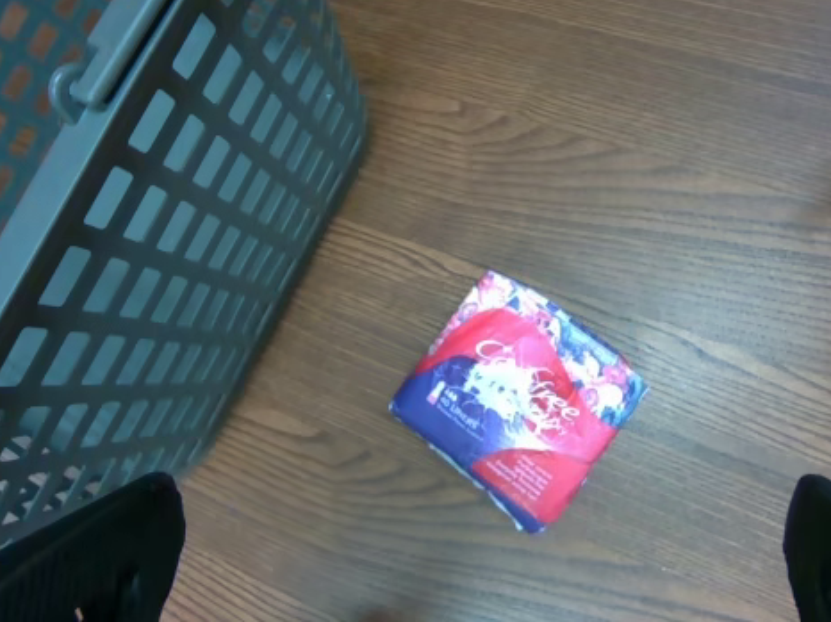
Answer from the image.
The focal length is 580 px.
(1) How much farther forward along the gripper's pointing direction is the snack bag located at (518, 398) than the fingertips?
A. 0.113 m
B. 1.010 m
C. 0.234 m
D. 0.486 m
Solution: C
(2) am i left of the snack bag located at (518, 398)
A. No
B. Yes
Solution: B
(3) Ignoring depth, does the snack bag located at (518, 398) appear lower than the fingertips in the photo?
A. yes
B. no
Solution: B
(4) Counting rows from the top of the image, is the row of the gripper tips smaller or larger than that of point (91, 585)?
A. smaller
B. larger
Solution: A
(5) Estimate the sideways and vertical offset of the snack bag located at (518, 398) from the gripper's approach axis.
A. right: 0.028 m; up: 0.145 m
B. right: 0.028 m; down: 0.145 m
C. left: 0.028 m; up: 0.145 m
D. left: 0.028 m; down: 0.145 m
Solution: B
